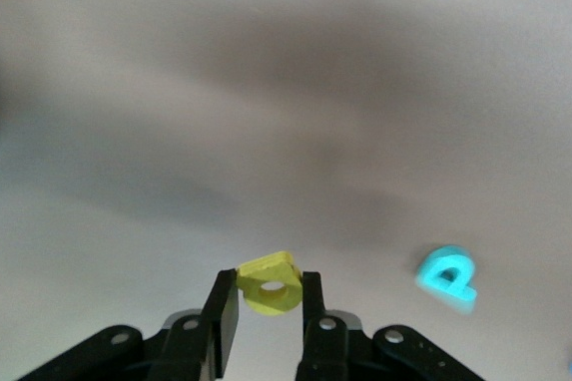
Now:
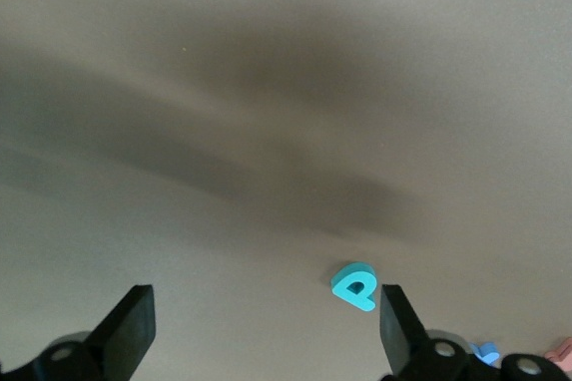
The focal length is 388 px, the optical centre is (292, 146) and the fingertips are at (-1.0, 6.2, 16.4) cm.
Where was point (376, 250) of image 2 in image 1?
[469, 230]
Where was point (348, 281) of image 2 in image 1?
[439, 267]
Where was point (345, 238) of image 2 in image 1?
[428, 219]
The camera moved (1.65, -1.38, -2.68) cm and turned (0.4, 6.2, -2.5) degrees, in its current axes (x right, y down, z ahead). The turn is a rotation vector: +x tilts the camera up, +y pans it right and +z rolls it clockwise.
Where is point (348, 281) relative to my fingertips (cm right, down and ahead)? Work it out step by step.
Same point in image 1: (439, 267)
Lens distortion: small
Without the rotation = (439, 267) rotated by (-0.4, -6.2, 2.5) degrees = (388, 271)
Shift in x = 388 - 348 = 40 px
Pixels from centre = 388 - 292 = 96 px
Depth = (focal length * move right - pixels from centre * move ahead) / shift = (388 * 1.65 - 96 * (-2.68)) / 40 = (640.2 - (-257.28)) / 40 = 897.48 / 40 = 22.4 cm
Right of the camera = (x - centre x) * depth / focal length = (348 - 292) * 22.4 / 388 = 3.2 cm
Down from the camera = (y - centre y) * depth / focal length = (281 - 146) * 22.4 / 388 = 7.8 cm
From the fingertips = (right, down, depth) - fingertips = (3.2, 7.8, 22.4) - (-1.0, 6.2, 16.4) = (4.2, 1.6, 6.0) cm
Would closing now pinch that exact spot? no
